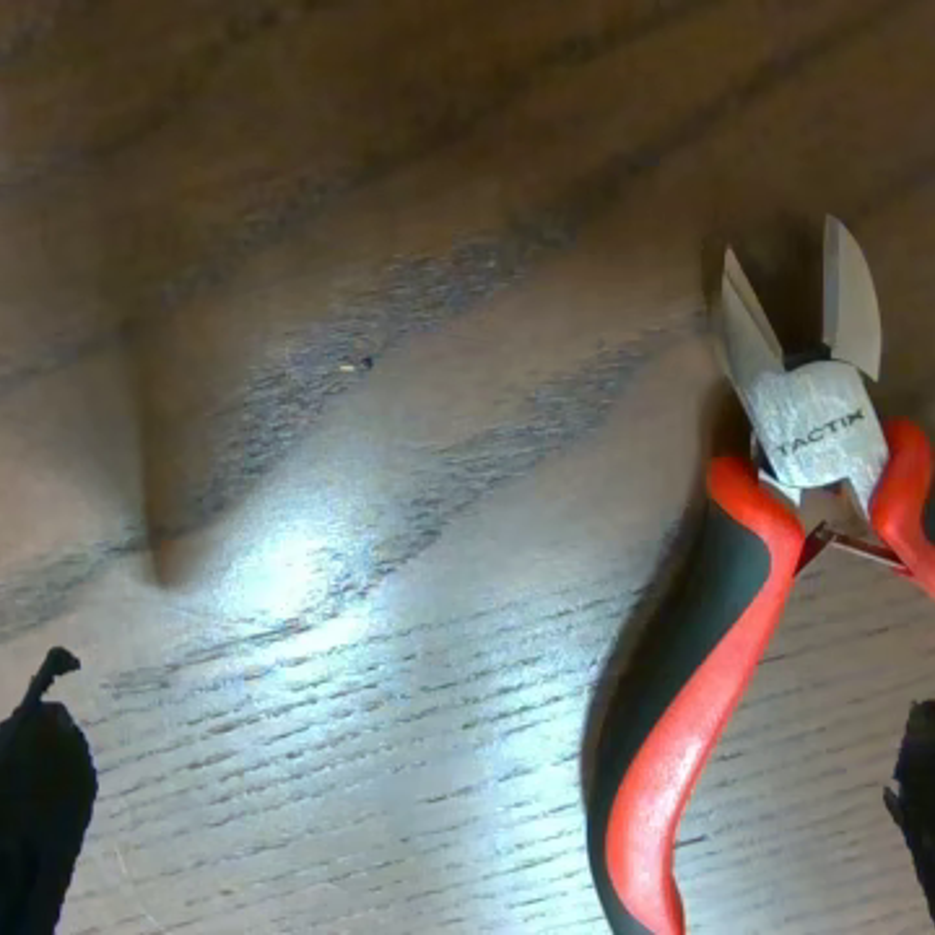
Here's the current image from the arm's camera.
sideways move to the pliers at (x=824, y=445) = Right 3.8 cm.
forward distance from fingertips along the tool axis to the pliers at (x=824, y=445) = 1.5 cm.
